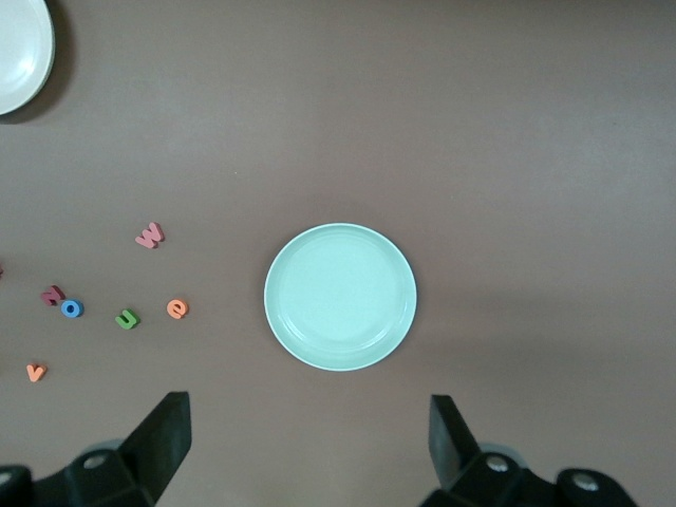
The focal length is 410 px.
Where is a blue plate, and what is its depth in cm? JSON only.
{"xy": [341, 296], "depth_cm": 55.2}
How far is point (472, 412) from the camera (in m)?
0.58
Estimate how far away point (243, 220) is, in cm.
54.5
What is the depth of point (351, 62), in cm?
50.9
